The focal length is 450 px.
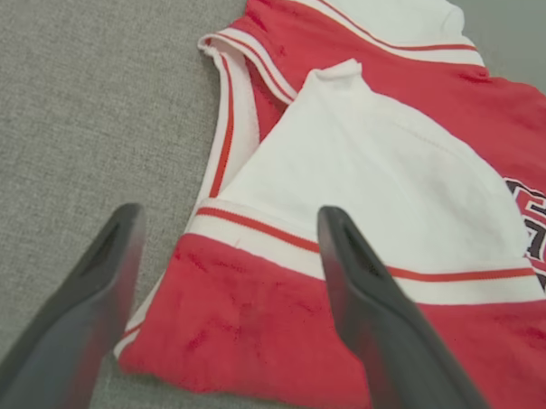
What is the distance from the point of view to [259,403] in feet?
0.504

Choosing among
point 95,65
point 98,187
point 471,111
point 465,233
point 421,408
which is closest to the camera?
point 421,408

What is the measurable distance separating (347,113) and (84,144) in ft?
0.401

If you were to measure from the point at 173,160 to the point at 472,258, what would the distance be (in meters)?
0.136

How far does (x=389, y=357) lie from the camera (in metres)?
0.074

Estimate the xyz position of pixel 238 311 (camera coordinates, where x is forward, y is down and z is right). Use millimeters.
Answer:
(148, 36, -12)

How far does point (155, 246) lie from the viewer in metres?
0.158

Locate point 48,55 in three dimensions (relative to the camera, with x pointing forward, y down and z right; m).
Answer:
(0.173, -0.063, -0.094)

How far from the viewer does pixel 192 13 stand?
0.223 meters

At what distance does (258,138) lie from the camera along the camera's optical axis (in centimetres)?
19.7

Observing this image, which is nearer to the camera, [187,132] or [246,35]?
[187,132]

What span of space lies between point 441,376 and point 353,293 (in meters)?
0.020

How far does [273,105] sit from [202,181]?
5.7cm

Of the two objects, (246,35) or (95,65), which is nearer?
(95,65)

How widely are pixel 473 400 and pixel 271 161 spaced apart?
12.5cm

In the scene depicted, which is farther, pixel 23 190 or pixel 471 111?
pixel 471 111

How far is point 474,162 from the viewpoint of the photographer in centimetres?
22.7

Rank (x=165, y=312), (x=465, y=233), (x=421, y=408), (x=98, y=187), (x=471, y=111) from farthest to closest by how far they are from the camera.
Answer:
(x=471, y=111), (x=465, y=233), (x=98, y=187), (x=165, y=312), (x=421, y=408)

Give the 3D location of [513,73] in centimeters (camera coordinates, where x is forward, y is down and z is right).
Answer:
(35.7, -10.1, 18.3)

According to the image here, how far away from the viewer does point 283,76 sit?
0.713ft

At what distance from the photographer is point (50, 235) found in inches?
5.63

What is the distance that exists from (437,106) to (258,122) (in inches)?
4.88

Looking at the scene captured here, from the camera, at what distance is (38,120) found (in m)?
0.158
